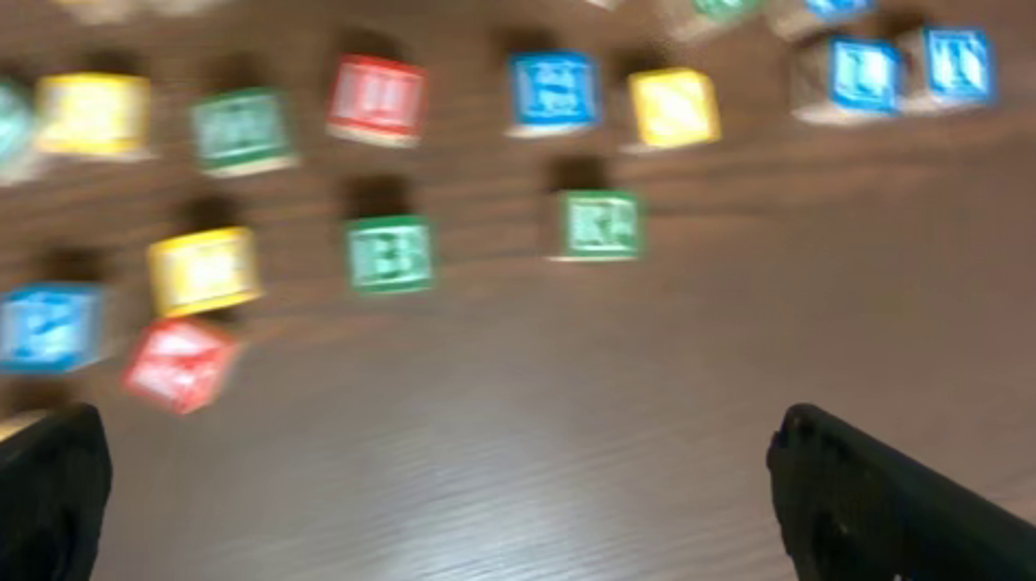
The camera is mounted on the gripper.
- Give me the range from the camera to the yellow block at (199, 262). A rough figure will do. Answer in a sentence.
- The yellow block at (199, 262) sits about 0.28 m away.
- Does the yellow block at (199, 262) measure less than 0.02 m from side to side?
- No
